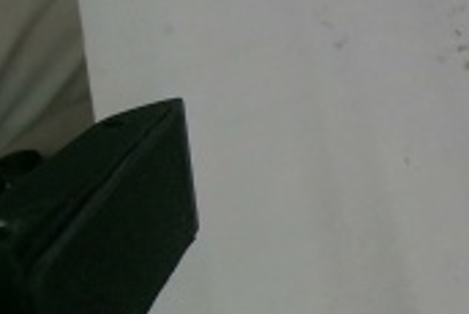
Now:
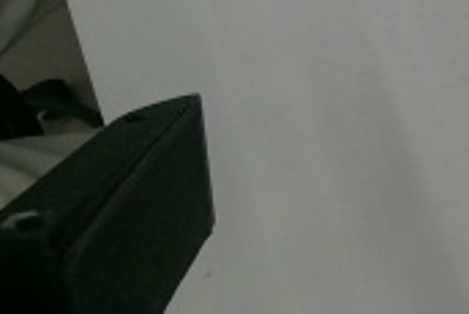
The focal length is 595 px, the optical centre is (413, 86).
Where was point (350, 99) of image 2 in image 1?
[352, 289]
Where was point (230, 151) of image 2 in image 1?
out of view
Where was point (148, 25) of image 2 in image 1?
hidden
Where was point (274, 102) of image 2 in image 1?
[282, 285]
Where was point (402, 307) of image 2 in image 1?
out of view
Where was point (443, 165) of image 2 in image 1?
out of view
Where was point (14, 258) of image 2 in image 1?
on the gripper
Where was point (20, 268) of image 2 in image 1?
on the gripper
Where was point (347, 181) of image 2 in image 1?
out of view
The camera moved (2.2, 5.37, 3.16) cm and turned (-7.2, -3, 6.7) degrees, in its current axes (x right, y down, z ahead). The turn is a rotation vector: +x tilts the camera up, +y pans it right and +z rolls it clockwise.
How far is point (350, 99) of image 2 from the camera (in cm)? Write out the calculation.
In image 1: (352, 289)
Lens distortion: small
Without the rotation = (352, 289) rotated by (7.2, 3, -6.7) degrees = (404, 212)
Disparity in y = 212 - 99 = 113 px
Pixels from centre = 212 - 86 = 126 px
Depth = (focal length · move down - pixels from centre · move ahead) / disparity = (595 · 5.37 - 126 · 3.16) / 113 = (3195.15 - 398.16) / 113 = 2796.99 / 113 = 24.8 cm
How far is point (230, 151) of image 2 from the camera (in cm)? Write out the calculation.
In image 1: out of view, so can't triangulate
Depth by eye ≈ 24.0 cm
